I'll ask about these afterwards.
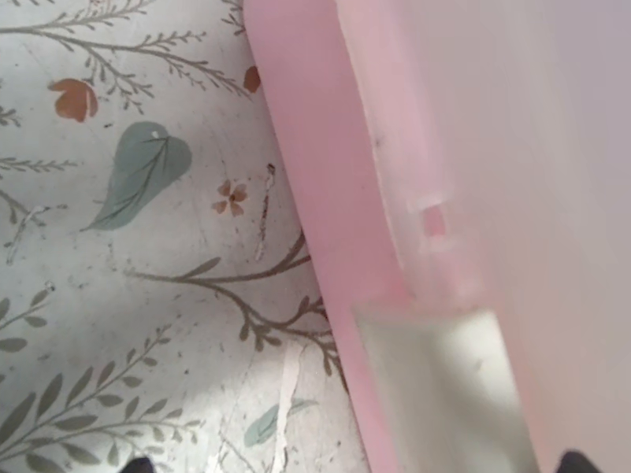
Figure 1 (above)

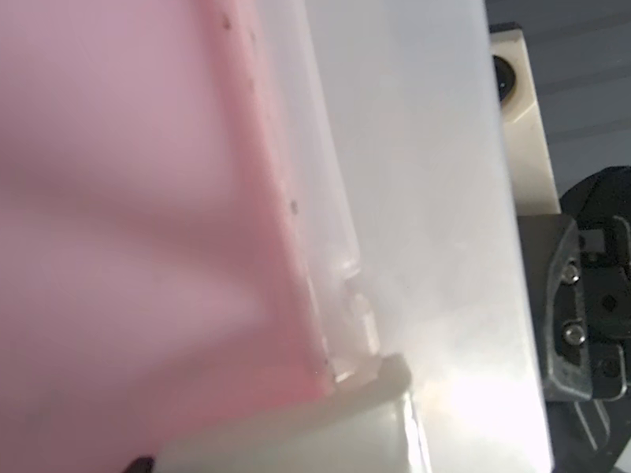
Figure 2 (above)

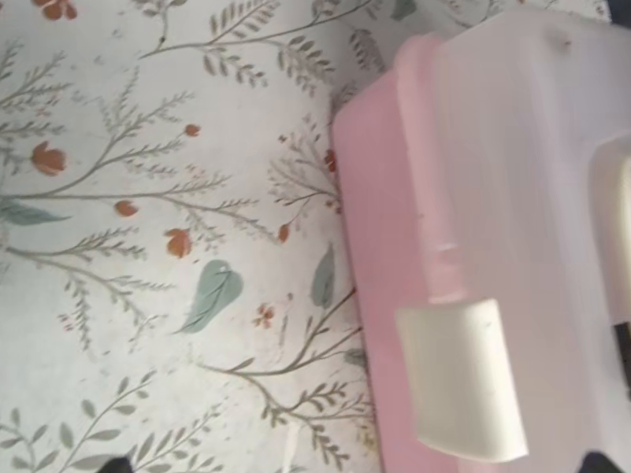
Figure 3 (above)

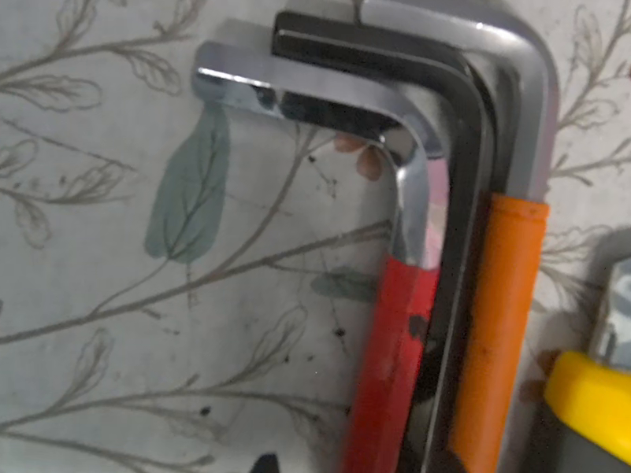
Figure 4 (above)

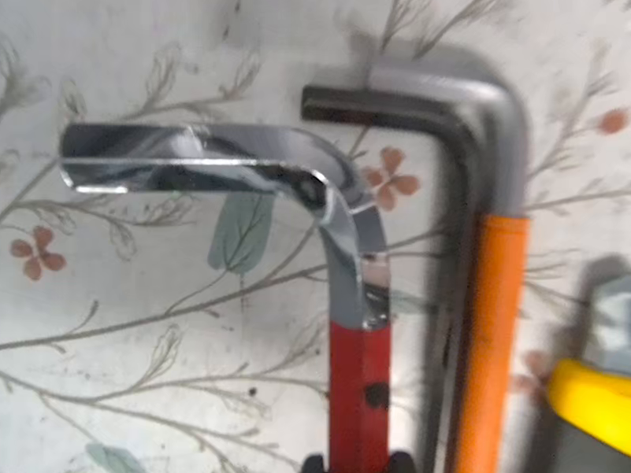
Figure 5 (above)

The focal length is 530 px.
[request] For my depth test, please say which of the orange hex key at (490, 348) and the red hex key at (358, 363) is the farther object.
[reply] orange hex key
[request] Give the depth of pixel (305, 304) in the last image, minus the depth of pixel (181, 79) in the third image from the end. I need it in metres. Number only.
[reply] -0.099
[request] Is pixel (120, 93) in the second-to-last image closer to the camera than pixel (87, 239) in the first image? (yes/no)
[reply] Yes
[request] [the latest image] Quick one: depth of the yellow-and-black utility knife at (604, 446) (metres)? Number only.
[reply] 0.128
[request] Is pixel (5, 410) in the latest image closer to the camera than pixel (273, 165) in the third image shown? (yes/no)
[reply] Yes
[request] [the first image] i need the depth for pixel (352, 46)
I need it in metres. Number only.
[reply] 0.097
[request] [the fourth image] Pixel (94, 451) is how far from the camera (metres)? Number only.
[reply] 0.115
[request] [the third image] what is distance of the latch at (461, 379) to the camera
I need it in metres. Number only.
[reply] 0.188
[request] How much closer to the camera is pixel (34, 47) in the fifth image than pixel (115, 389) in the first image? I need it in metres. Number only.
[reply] 0.021
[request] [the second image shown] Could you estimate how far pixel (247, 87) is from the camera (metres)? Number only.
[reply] 0.086
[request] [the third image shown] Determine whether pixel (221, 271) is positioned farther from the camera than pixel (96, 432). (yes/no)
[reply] Yes
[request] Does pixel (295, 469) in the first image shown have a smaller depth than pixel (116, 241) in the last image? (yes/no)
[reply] No
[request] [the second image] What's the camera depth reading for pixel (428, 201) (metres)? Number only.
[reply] 0.106
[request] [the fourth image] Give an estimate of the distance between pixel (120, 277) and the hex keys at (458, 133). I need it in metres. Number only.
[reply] 0.071
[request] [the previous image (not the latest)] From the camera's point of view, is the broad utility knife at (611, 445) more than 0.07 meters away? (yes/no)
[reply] Yes
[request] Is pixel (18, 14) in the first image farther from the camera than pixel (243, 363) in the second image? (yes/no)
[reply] Yes
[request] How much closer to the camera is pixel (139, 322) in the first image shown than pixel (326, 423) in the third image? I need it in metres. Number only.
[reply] 0.102
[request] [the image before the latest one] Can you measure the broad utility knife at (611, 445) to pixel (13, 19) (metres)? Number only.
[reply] 0.136
